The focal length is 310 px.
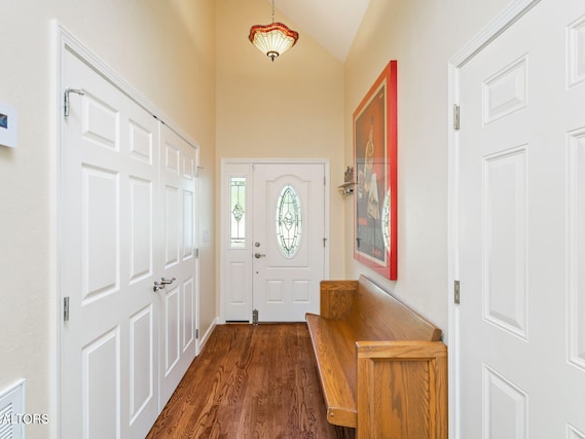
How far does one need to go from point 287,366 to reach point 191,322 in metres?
0.97

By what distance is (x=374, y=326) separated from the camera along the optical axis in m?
2.19

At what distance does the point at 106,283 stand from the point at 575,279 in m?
1.76

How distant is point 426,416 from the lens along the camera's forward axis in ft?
4.70

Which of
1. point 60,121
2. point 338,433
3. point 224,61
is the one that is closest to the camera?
point 60,121

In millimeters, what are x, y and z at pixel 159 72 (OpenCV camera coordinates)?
(-922, -1020, 2145)

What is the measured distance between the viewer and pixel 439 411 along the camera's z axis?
1432 millimetres

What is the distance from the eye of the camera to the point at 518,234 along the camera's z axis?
3.41ft

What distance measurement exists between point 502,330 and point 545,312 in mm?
219

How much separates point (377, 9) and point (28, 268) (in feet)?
9.31

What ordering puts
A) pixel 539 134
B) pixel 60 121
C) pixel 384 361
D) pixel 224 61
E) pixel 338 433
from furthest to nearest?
pixel 224 61 > pixel 338 433 > pixel 384 361 > pixel 60 121 > pixel 539 134

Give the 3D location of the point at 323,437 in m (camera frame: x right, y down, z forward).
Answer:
(0.19, 1.34, 1.93)

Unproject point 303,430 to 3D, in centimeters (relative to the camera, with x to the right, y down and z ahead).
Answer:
(7, 135, 200)

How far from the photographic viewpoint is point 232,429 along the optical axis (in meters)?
1.99

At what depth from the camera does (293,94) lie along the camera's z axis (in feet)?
13.3

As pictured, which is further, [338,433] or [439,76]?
[338,433]

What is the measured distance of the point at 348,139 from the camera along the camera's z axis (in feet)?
12.5

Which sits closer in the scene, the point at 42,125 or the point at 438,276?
the point at 42,125

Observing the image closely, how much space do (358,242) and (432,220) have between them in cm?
155

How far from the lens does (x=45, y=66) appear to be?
108 cm

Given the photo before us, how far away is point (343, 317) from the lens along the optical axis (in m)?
2.94

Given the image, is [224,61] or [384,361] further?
[224,61]

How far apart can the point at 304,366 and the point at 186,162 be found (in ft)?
6.96
